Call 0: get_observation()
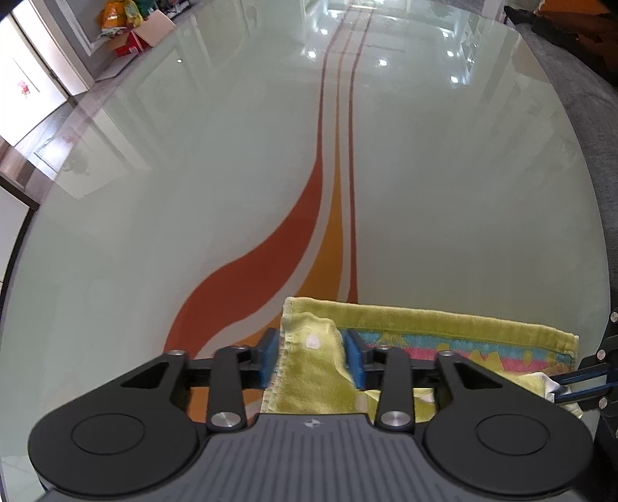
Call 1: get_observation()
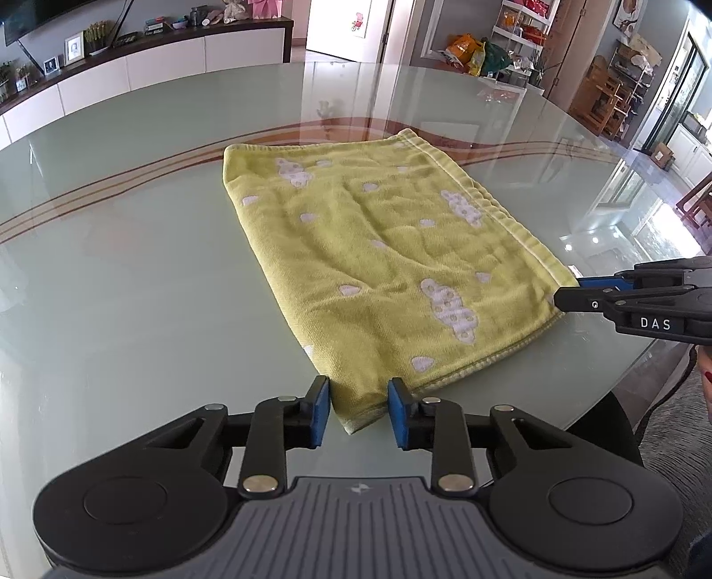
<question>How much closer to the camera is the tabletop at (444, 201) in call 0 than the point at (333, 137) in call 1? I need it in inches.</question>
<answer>5in</answer>
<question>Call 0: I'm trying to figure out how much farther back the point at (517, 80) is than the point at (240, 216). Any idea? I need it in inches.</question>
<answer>2in</answer>
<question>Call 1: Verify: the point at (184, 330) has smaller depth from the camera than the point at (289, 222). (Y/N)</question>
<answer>Y</answer>
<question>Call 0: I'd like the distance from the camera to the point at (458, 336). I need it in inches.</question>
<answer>6in</answer>
